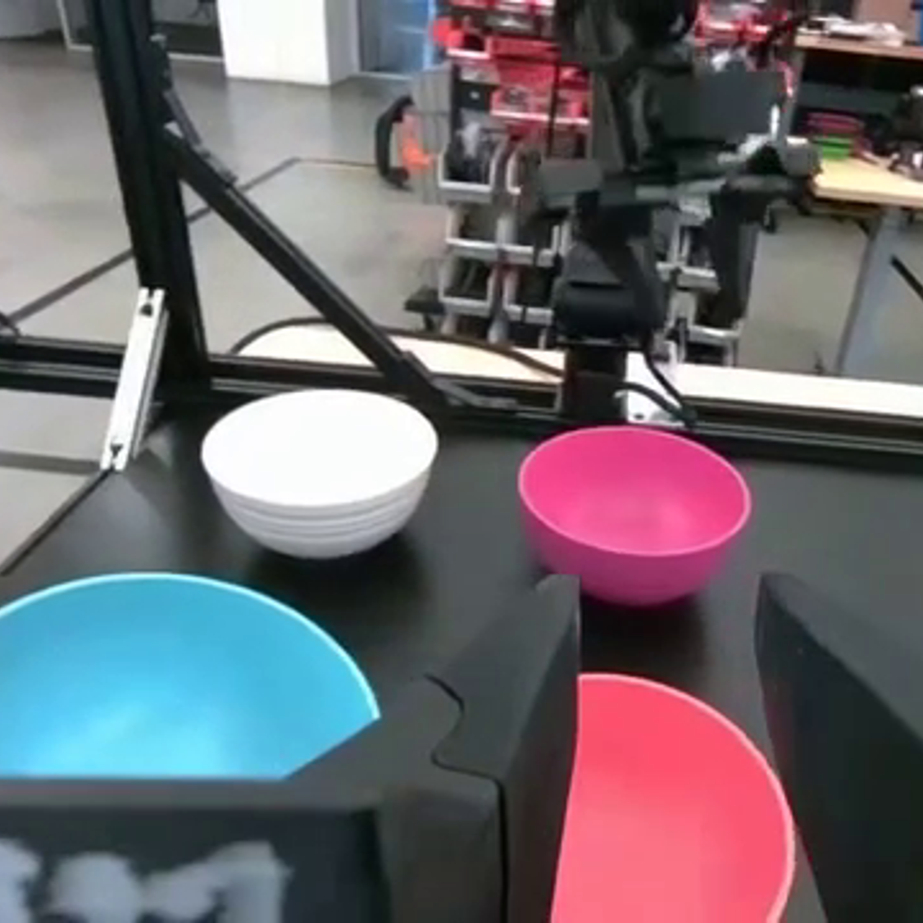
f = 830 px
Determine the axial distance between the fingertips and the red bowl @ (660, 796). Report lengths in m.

The gripper's remaining advance to be level with the red bowl @ (660, 796) is 0.210 metres.

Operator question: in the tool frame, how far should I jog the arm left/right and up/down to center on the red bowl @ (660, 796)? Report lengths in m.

To line the gripper up with the red bowl @ (660, 796) in its own frame, it should move 0.023 metres to the right and 0.223 metres down.

